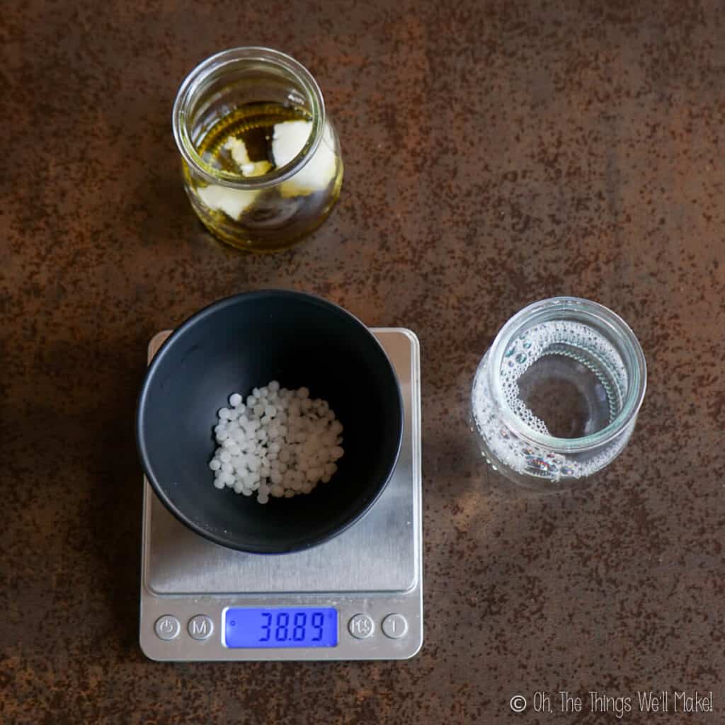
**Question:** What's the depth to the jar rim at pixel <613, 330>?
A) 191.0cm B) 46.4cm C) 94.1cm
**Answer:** B) 46.4cm

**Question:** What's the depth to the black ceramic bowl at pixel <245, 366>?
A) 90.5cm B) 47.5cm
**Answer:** B) 47.5cm

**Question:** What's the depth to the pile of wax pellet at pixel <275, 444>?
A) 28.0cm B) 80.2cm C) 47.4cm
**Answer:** C) 47.4cm

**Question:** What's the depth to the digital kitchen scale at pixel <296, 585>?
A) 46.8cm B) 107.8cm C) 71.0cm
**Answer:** A) 46.8cm

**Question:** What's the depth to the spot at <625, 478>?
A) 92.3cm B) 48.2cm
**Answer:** B) 48.2cm

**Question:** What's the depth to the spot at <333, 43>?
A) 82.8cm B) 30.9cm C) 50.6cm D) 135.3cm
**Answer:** C) 50.6cm

